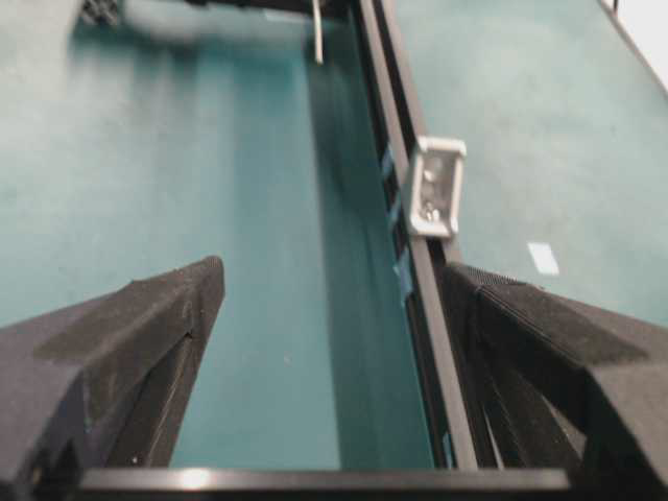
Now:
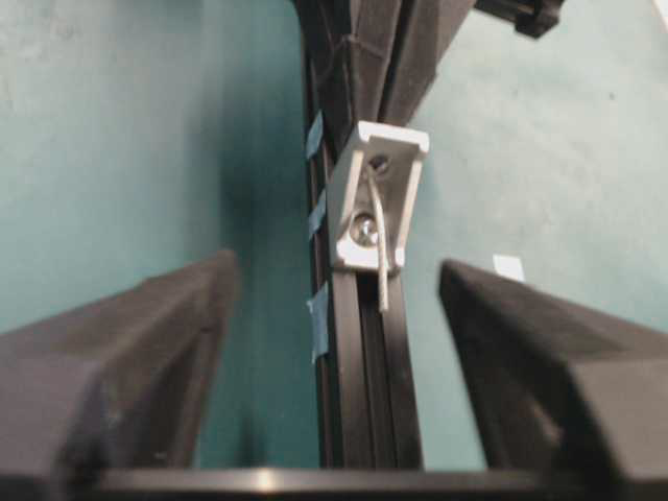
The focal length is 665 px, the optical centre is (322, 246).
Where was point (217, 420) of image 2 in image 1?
[339, 350]
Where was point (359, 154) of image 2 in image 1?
[420, 160]
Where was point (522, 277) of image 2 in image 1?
[551, 258]
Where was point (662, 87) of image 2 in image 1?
[656, 119]
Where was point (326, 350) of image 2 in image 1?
[411, 291]
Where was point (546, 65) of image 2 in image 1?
[558, 111]
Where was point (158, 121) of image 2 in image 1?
[274, 168]
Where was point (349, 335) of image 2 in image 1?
[425, 275]
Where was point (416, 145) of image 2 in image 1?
[458, 151]
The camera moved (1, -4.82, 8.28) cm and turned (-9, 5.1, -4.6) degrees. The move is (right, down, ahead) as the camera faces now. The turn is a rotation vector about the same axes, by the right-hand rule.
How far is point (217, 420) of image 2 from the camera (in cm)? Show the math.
In image 1: (339, 350)
Lens distortion: small
Corrected for the turn = (339, 350) rotated by (9, -5.1, 4.6) degrees = (276, 244)
Parallax in y = 244 - 420 = -176 px
Pixels from centre = 244 - 246 = -2 px
Depth = (focal length · move down - pixels from centre · move ahead) / parallax = (665 · (-4.82) - (-2) · 8.28) / (-176) = (-3205.3 - (-16.56)) / (-176) = -3188.74 / (-176) = 18.1 cm
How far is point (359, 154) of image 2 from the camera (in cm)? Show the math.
In image 1: (420, 160)
Lens distortion: small
Corrected for the turn = (420, 160) rotated by (9, -5.1, 4.6) degrees = (373, 58)
Parallax in y = 58 - 154 = -96 px
Pixels from centre = 58 - 246 = -188 px
Depth = (focal length · move down - pixels from centre · move ahead) / parallax = (665 · (-4.82) - (-188) · 8.28) / (-96) = (-3205.3 - (-1556.64)) / (-96) = -1648.66 / (-96) = 17.2 cm
